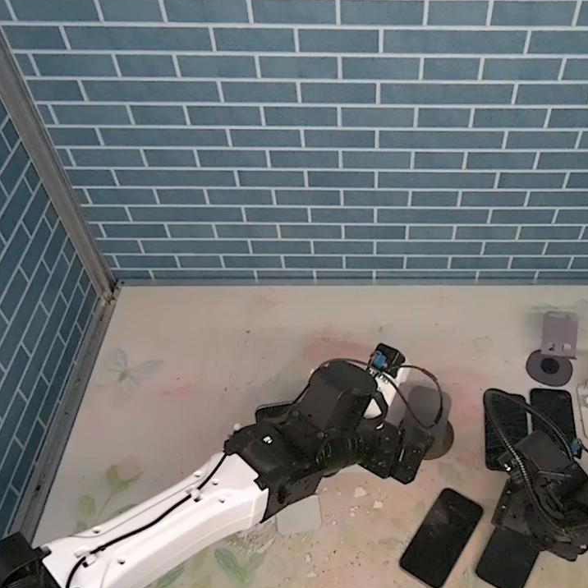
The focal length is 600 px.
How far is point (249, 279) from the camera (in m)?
1.290
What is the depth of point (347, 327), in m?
1.169
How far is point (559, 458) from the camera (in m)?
0.679
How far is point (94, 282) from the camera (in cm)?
124.4
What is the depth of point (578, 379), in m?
1.093
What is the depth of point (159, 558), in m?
0.483
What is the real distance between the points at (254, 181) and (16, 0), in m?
0.422
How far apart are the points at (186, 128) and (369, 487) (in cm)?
66.6
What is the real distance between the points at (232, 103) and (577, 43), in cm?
54.0
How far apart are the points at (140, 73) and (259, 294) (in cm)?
46.0
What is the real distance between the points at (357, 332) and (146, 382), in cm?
39.6
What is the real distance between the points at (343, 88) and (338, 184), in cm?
18.1
